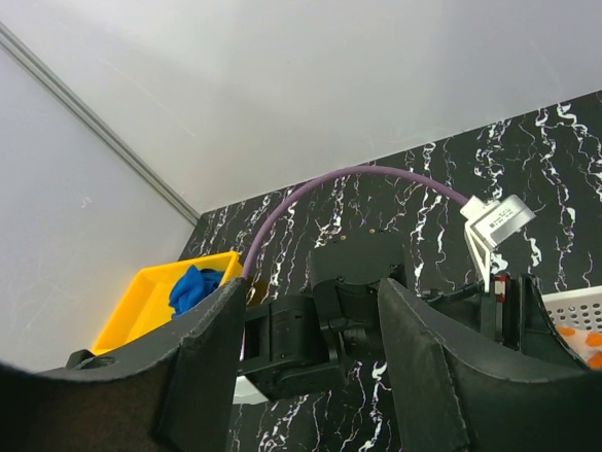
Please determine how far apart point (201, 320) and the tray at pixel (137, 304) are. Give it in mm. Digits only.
1057

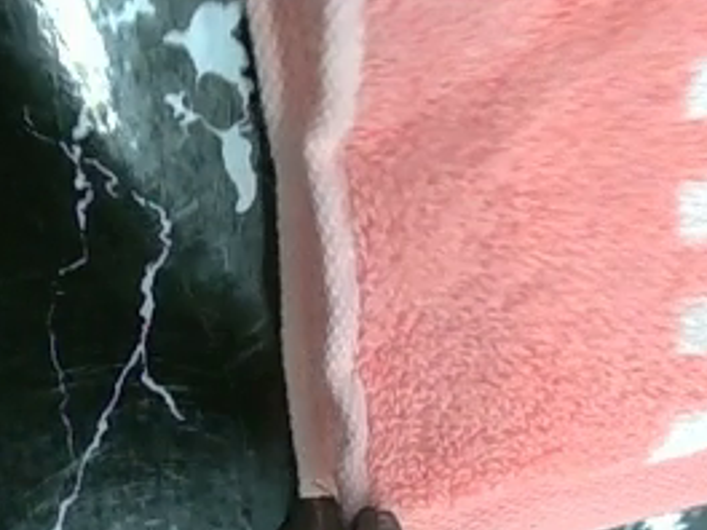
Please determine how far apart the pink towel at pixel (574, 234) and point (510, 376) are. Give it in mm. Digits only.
25

